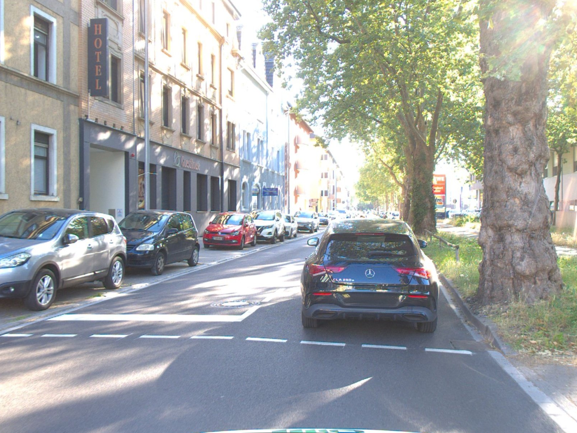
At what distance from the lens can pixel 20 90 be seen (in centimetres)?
1635

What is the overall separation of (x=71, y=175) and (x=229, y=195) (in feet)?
67.2

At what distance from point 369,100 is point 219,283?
26.7 meters

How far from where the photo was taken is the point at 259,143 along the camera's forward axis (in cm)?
4760

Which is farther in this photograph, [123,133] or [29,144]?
[123,133]

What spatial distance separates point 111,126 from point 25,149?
5159 millimetres

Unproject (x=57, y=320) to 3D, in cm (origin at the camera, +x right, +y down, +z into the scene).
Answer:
(-354, 152, 892)

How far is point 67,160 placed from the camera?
18.7 metres

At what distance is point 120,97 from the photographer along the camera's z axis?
22.3m

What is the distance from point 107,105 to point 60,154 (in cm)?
347

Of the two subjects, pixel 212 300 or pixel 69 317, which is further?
pixel 212 300

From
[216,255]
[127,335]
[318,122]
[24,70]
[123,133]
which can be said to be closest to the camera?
[127,335]

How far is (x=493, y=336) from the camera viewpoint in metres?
7.45

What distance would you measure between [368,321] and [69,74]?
15.4 metres

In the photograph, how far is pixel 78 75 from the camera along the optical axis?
19.4 m

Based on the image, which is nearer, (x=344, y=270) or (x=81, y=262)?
(x=344, y=270)

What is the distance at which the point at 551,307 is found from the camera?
25.9ft

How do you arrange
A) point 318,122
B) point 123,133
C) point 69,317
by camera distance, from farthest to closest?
point 318,122, point 123,133, point 69,317

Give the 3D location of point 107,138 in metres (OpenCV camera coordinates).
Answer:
(-6.52, -2.67, 20.96)

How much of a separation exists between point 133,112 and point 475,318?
18.2 m

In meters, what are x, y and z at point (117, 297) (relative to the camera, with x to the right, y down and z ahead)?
(-3.29, 1.48, 11.19)

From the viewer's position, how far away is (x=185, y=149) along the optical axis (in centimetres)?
2966

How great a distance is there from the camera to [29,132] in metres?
16.7
